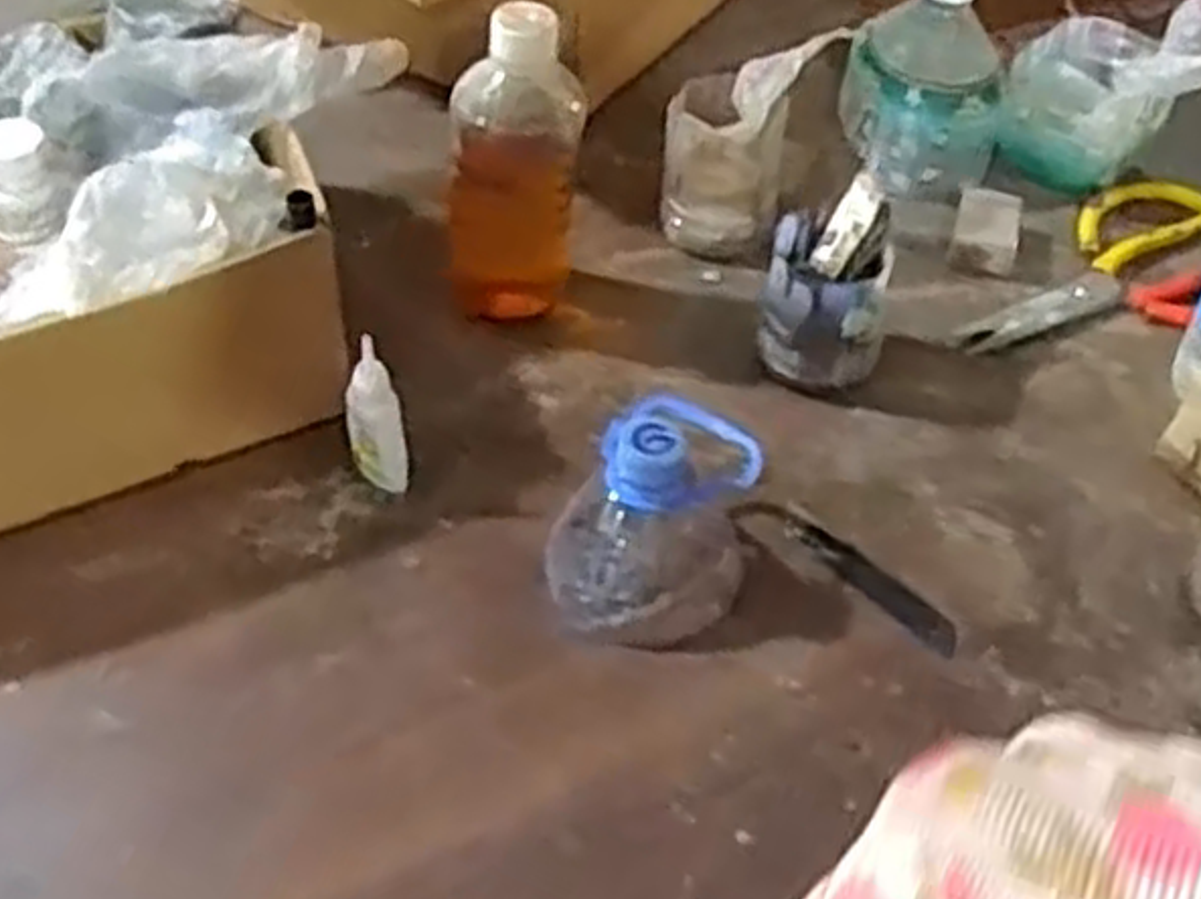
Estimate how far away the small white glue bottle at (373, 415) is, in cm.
68.6
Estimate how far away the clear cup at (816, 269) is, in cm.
74.1
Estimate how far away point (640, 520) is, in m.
0.60
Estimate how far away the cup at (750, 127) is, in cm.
81.2
